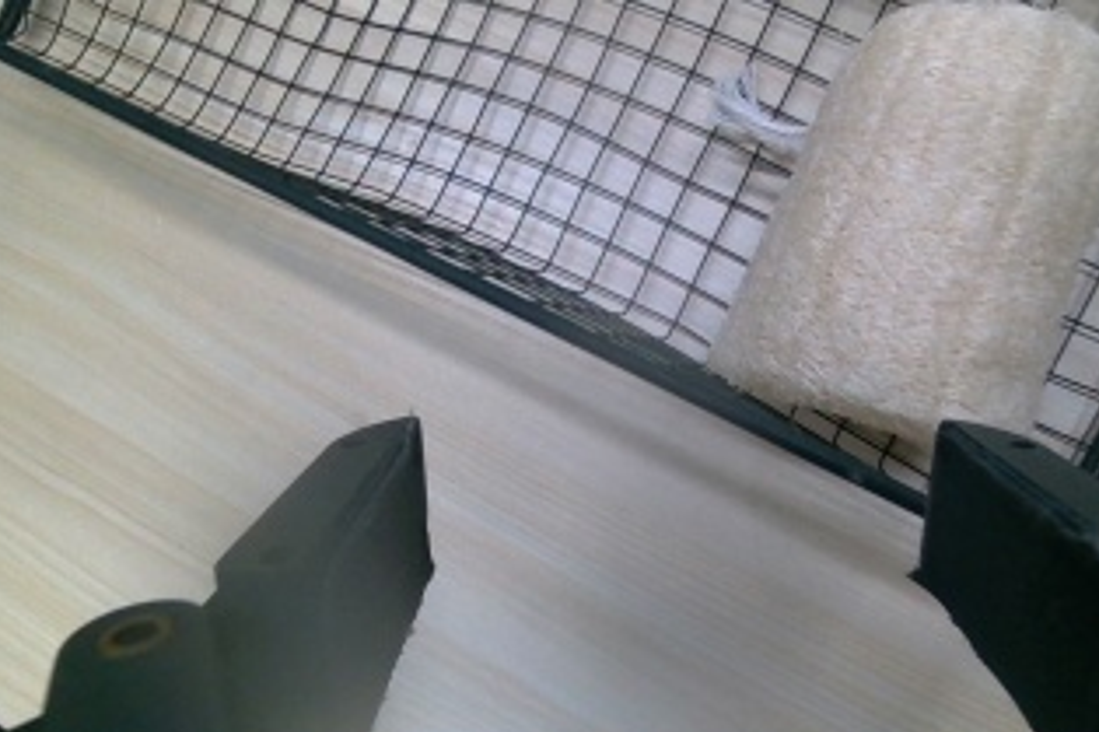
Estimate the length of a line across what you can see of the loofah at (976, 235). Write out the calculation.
Physical span ≈ 5.4 cm
Opposite edges: (799, 159), (1072, 276)
Span in pixels = sqrt((1072 - 799)^2 + (276 - 159)^2) = 297 px
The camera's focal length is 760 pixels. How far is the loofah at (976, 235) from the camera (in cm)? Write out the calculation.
Depth = focal length * physical span / span in pixels = 760 * 5.4 / 297 = 13.8 cm
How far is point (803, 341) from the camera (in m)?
0.137
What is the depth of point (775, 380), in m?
0.141
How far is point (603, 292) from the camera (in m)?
0.211
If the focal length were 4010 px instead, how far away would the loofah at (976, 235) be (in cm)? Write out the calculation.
Depth = focal length * physical span / span in pixels = 4010 * 5.4 / 297 = 72.9 cm
